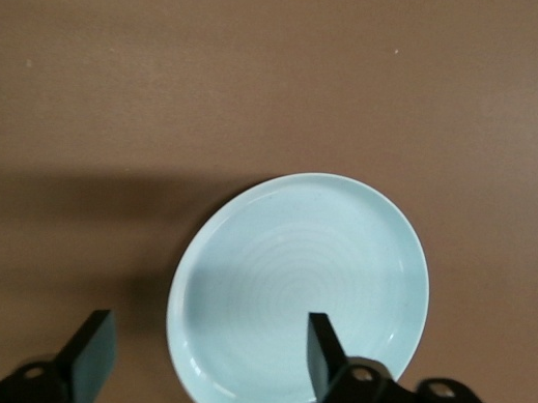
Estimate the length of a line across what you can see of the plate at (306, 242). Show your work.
True size ≈ 18.4 cm
Edges: (170, 355), (418, 239)
Size in the image = sqrt((418 - 170)^2 + (355 - 239)^2) = 274 px
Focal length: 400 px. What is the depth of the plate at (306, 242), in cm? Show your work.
Distance = focal length * true size / size in the image = 400 * 18.4 / 274 = 26.9 cm
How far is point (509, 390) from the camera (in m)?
0.335
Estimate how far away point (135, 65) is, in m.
0.243
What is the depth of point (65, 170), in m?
0.241
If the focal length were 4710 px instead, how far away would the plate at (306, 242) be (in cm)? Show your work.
Distance = focal length * true size / size in the image = 4710 * 18.4 / 274 = 316.3 cm
